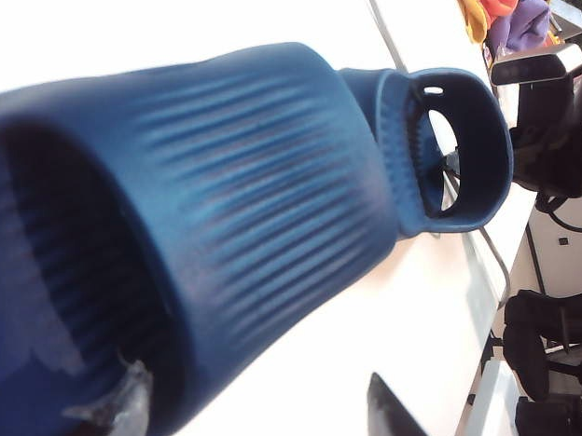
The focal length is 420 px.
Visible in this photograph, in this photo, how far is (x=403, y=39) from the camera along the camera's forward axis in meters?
0.447

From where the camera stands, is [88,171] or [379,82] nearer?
[88,171]

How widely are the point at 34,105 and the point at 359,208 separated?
9.9 cm

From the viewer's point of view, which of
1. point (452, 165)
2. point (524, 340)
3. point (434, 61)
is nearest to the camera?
point (452, 165)

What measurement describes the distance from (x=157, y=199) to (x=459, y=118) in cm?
27.2

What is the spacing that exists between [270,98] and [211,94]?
20mm

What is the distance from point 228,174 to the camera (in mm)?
124

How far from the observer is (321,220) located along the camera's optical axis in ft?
0.457

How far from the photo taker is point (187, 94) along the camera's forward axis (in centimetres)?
12.5

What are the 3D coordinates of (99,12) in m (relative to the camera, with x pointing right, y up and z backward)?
(-0.074, 0.080, -0.166)

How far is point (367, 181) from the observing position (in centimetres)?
14.9

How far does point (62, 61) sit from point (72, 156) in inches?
2.57

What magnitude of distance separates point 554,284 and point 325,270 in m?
5.452

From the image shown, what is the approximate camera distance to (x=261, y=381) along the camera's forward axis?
0.668 ft

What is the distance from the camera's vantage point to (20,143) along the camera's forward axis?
0.105 metres

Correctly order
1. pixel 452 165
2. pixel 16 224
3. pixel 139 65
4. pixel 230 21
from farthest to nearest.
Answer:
1. pixel 452 165
2. pixel 230 21
3. pixel 139 65
4. pixel 16 224

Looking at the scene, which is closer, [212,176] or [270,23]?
[212,176]

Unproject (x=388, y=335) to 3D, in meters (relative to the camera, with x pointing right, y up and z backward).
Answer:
(0.073, -0.088, -0.315)

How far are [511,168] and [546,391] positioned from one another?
2618 millimetres

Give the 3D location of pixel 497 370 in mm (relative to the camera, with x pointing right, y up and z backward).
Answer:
(282, -208, -577)

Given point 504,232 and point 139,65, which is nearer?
point 139,65

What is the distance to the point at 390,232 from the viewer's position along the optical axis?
15.8 centimetres

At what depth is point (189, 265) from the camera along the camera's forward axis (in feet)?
0.365
